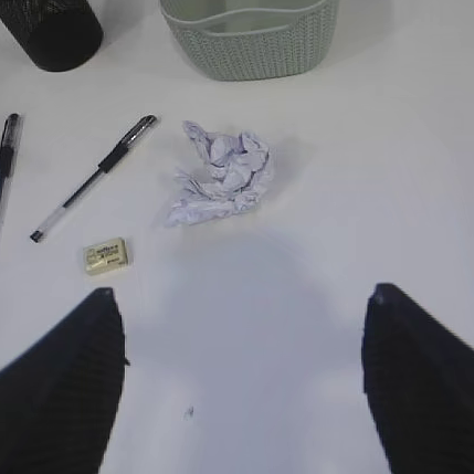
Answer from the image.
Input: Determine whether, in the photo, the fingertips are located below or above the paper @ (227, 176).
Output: In the photo, the fingertips are below the paper @ (227, 176).
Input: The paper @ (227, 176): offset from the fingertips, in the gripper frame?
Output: In the end effector's own frame, reaching the paper @ (227, 176) takes a move of 0.2 inches to the left, 3.8 inches down and 11.7 inches forward.
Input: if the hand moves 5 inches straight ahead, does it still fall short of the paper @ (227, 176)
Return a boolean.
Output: True
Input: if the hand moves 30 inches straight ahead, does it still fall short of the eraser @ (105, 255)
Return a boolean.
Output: False
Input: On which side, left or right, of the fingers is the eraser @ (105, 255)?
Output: It's left for the eraser @ (105, 255).
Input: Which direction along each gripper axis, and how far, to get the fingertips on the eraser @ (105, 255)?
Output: It's 4.0 inches to the left, 6.1 inches down and 10.9 inches forward in the gripper's frame.
